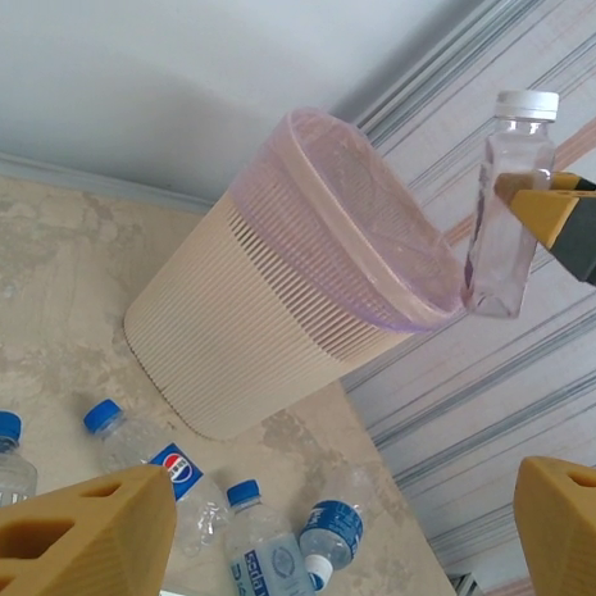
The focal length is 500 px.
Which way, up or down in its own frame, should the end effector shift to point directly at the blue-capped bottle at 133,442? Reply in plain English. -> To aim directly at the blue-capped bottle at 133,442, the end effector must shift, in its own frame, down.
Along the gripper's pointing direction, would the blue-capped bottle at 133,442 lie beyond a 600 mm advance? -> no
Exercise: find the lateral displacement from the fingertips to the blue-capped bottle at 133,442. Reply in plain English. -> Measured sideways from the fingers, the position of the blue-capped bottle at 133,442 is 183 mm left.
